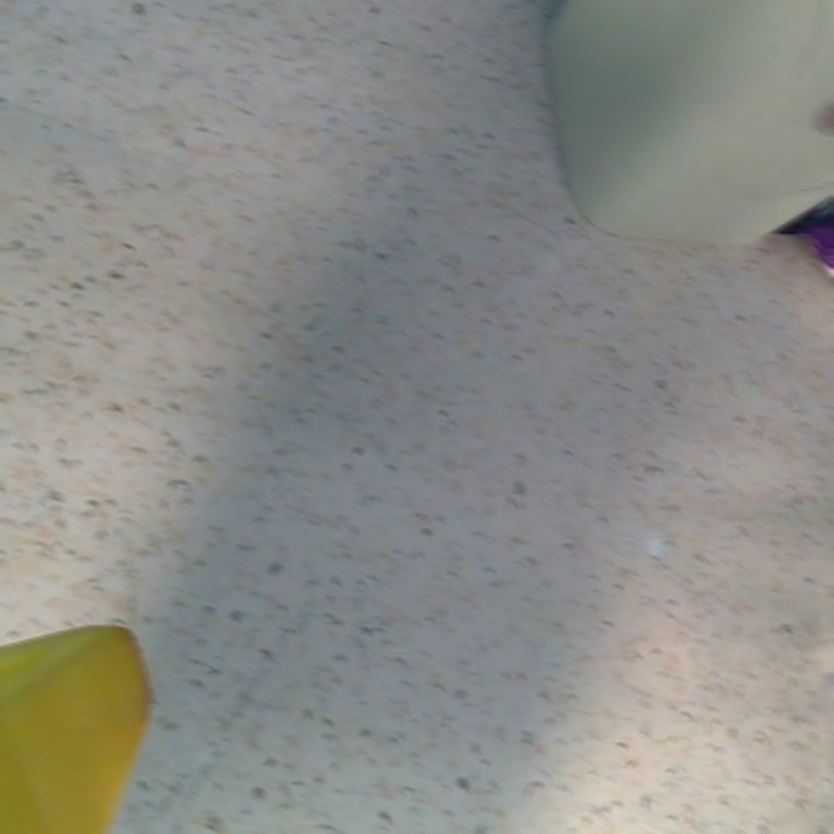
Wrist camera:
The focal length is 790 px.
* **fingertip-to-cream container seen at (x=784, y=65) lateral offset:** right: 80 mm
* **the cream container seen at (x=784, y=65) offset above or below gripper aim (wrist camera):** up: 50 mm
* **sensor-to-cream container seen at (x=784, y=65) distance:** 253 mm
